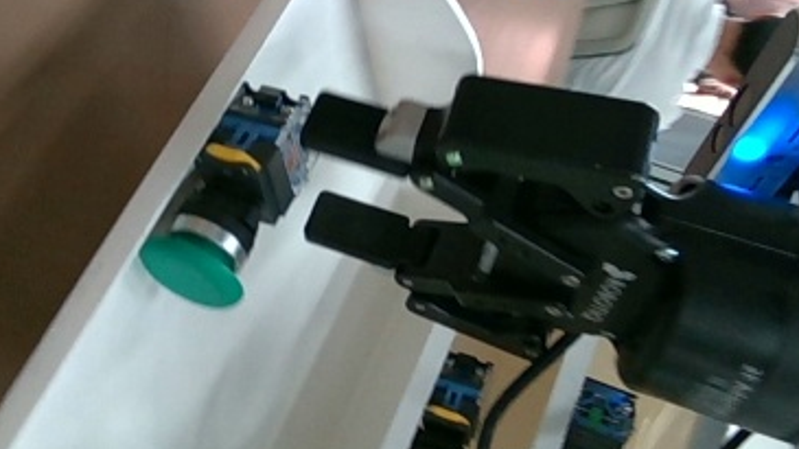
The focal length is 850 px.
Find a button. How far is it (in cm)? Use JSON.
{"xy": [219, 220], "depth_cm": 29.2}
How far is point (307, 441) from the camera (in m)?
0.439
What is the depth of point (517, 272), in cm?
32.2
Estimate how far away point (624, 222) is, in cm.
28.3
